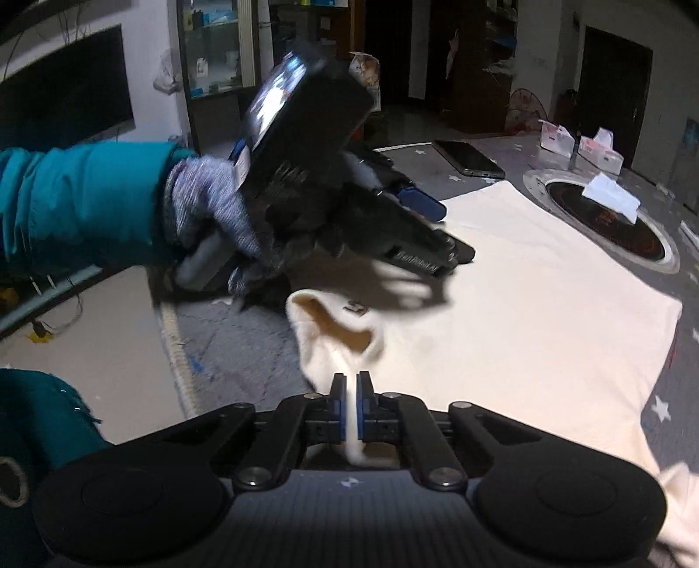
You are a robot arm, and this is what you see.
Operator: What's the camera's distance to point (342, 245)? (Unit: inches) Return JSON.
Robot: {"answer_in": 8.1}
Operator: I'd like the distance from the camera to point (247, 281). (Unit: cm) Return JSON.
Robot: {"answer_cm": 20.6}
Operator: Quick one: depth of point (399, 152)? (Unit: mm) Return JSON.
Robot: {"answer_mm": 494}
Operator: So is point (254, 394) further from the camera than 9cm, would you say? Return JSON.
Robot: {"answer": true}
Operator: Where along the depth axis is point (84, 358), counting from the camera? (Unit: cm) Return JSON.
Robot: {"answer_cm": 93.7}
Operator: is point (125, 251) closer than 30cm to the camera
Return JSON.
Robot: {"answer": true}
